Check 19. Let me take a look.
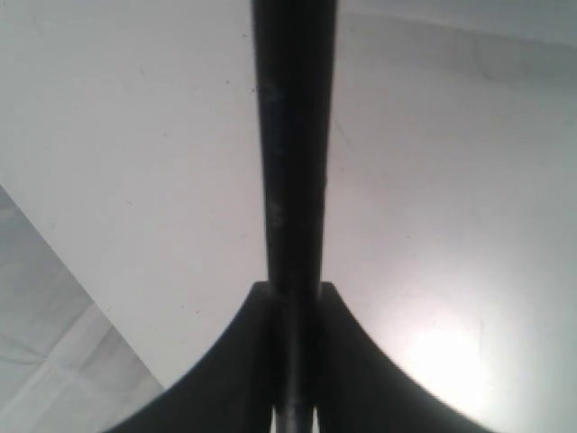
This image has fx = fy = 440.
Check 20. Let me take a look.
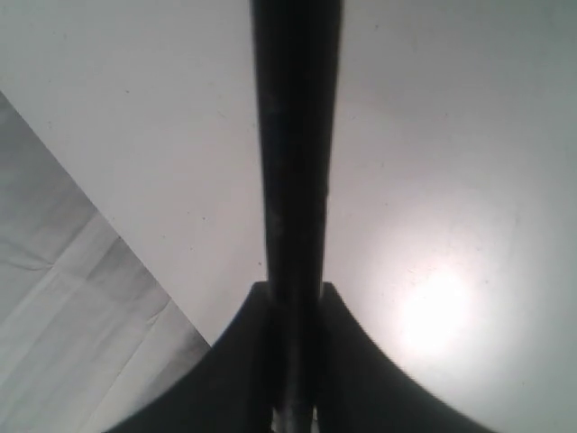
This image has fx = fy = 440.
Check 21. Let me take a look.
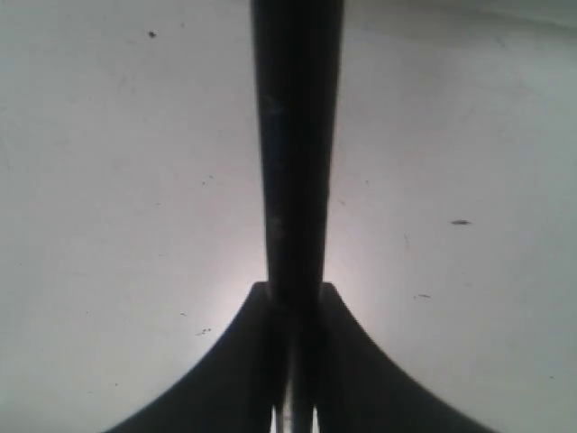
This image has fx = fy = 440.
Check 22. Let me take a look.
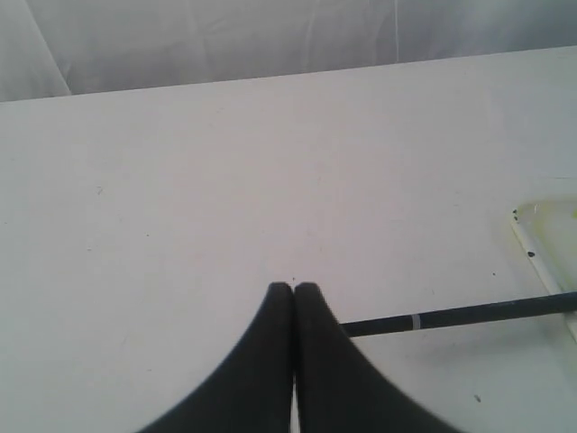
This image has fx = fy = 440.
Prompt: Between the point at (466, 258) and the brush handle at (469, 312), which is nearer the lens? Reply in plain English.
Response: Between the brush handle at (469, 312) and the point at (466, 258), the one more in the foreground is the brush handle at (469, 312).

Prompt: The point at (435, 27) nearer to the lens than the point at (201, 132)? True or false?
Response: False.

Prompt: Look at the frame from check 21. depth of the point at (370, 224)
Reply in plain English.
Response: Relative to the camera, the point at (370, 224) sits at a depth of 140mm.

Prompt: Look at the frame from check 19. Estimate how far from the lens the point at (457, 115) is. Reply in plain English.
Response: The camera is separated from the point at (457, 115) by 103mm.

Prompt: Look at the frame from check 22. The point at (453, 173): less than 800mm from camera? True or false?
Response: True.

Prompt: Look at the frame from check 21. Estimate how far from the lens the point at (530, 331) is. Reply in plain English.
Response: The depth at the point at (530, 331) is 154mm.

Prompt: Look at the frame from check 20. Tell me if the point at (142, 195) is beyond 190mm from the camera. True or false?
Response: True.

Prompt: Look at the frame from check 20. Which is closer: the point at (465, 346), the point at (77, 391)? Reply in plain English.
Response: From the camera's viewpoint, the closer of the point at (465, 346) and the point at (77, 391) is the point at (465, 346).

